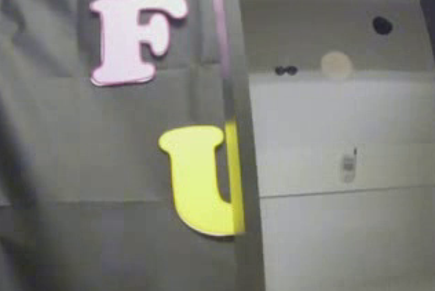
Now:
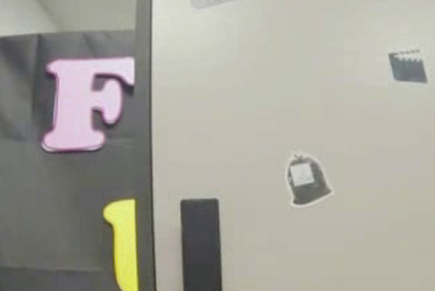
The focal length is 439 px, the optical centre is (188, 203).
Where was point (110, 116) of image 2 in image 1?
[159, 48]
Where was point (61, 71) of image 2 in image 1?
[105, 9]
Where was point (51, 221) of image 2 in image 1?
[107, 154]
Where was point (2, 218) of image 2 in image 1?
[57, 156]
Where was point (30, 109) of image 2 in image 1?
[77, 47]
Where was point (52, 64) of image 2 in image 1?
[96, 3]
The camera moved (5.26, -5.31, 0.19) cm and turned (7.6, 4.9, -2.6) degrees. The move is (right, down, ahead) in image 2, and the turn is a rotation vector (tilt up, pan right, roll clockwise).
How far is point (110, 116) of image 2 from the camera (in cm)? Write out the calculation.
Same point in image 1: (159, 48)
Lens distortion: too large to triangulate
Depth ≈ 116.2 cm
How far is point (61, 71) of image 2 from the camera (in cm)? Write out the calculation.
Same point in image 1: (105, 9)
Lens distortion: too large to triangulate
Depth ≈ 118.7 cm
